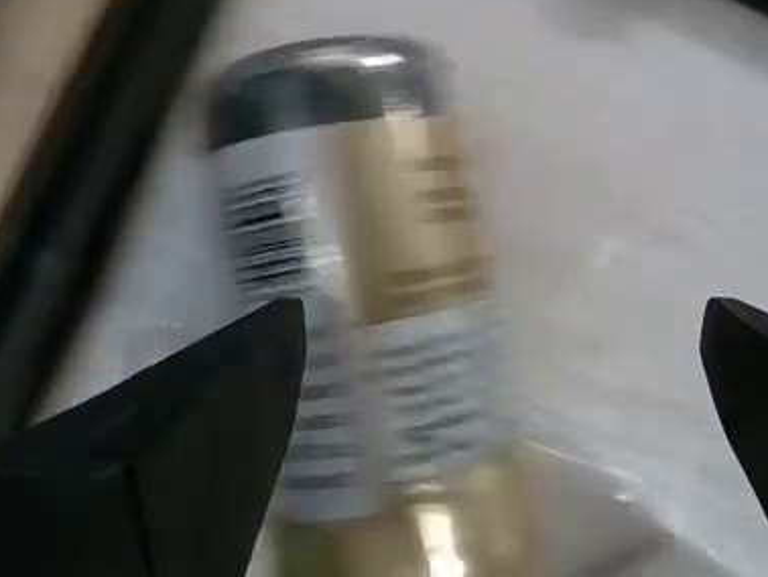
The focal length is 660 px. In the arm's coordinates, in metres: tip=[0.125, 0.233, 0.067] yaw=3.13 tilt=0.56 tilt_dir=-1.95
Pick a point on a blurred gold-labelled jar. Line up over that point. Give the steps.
Blurred gold-labelled jar: pixel (378, 271)
Spot straight below the gripper: (483, 331)
Offset right in the image: about -0.020 m
Offset up in the image: about 0.011 m
Image right, in the arm's axes = (cos(yaw), sin(yaw)) = (cos(3.13), sin(3.13)) = (-1.000, 0.012)
Image up, in the arm's axes = (-sin(yaw), cos(yaw)) = (-0.012, -1.000)
Move = offset right * image right + offset up * image up = -0.020 * (-1.000, 0.012) + 0.011 * (-0.012, -1.000) = (0.020, -0.011) m
Goal = tip + move = (0.125, 0.233) + (0.020, -0.011) = (0.145, 0.222) m
Distance to move = sqrt(0.020^2 + (-0.011)^2) = 0.023 m
Lined up to begin with (within 0.02 m)? 0.023 >= 0.02, so no
